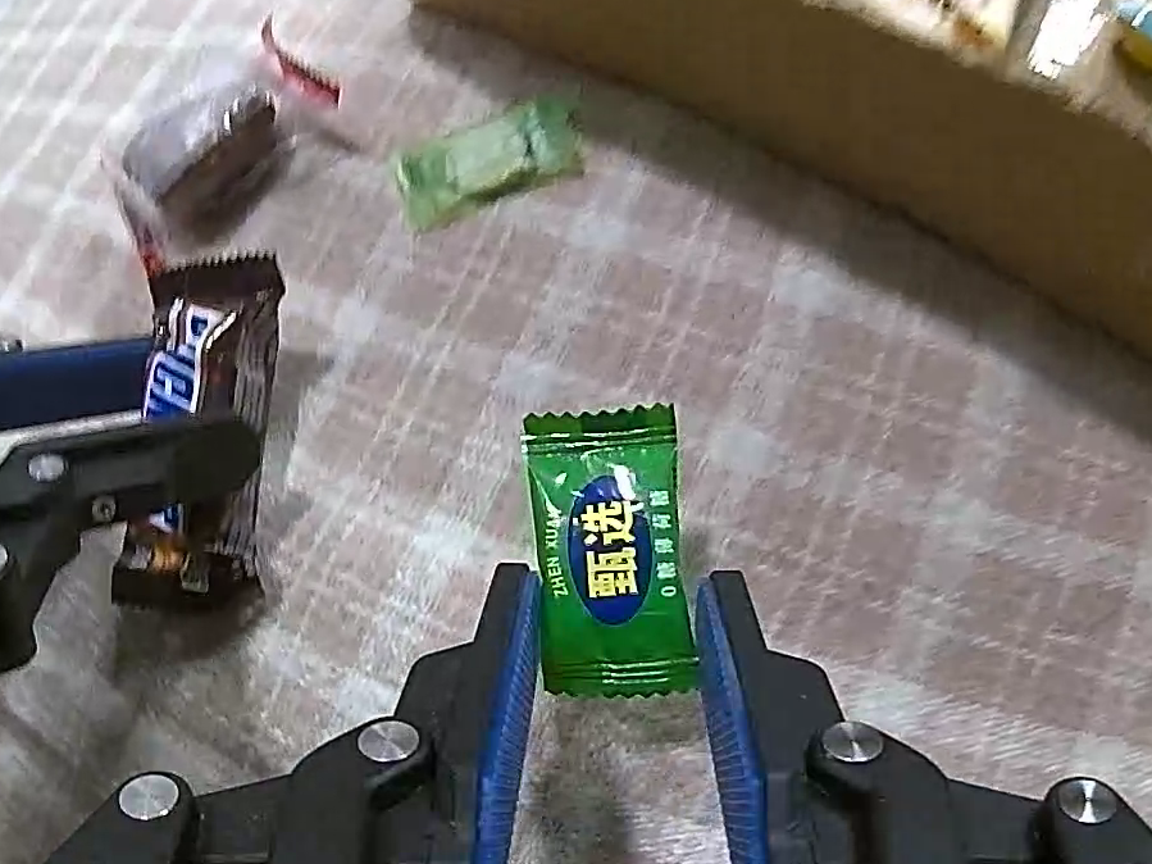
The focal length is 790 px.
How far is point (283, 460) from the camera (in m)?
0.174
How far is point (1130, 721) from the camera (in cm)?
12.2
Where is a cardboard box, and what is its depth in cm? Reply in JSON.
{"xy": [1048, 185], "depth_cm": 12.3}
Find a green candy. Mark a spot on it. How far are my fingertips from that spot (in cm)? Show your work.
Where the fingertips would meet: pixel (614, 609), depth ≈ 12.9 cm
Green candy: pixel (614, 619), depth ≈ 11.6 cm
Forward = object depth - fingertip depth = 11.6 - 12.9 = -1.3 cm
Right of the fingertips ≈ 0.0 cm
Down from the fingertips ≈ -0.2 cm
Total distance = √(forward² + right² + down²) = √((-1.3)² + 0.0² + (-0.2)²) = 1.3 cm
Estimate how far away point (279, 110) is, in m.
0.217
